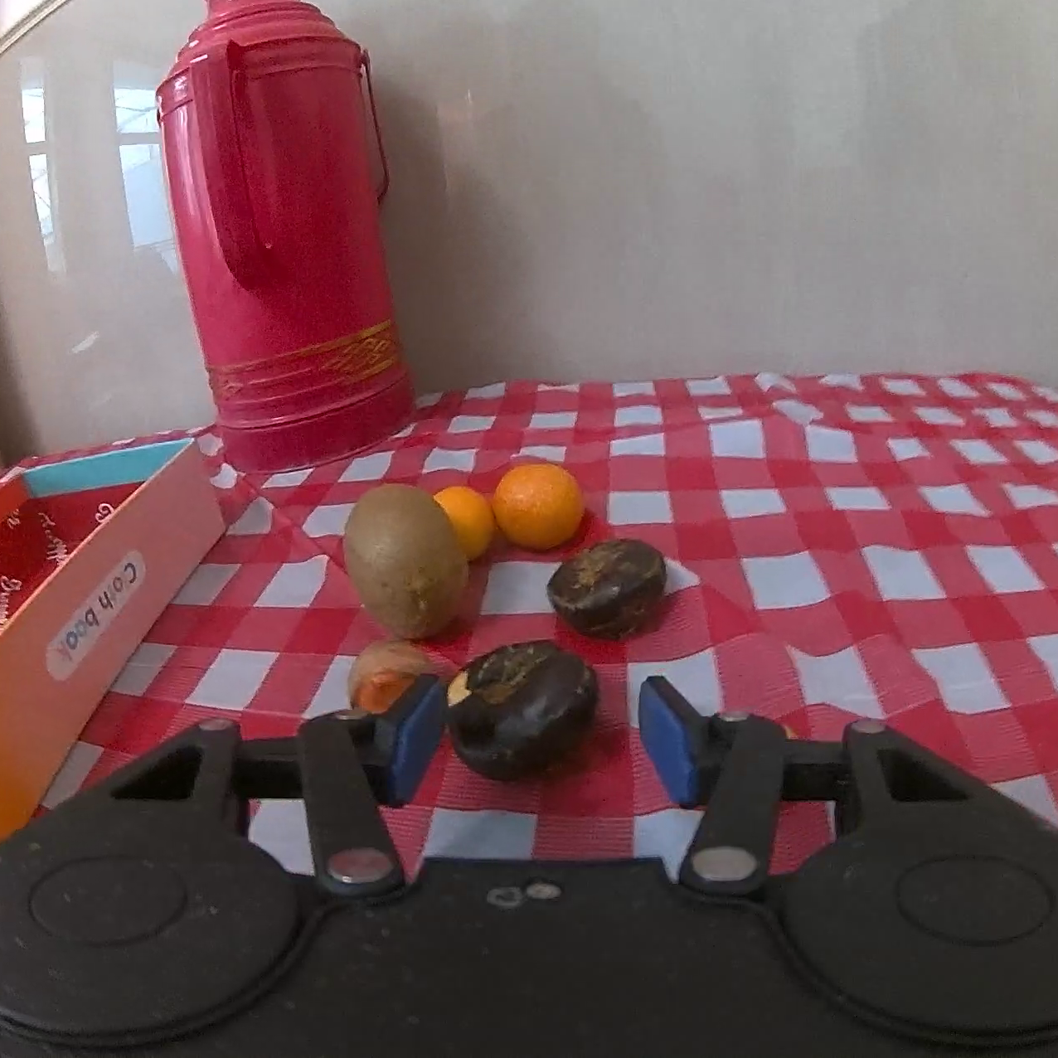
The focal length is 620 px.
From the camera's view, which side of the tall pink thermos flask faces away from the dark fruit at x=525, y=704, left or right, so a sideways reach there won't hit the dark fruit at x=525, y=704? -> Left.
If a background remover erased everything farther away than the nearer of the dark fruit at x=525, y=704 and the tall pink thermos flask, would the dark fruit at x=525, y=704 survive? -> Yes.
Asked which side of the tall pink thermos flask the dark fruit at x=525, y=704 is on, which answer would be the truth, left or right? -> Right.
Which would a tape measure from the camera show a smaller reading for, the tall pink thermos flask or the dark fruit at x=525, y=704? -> The dark fruit.
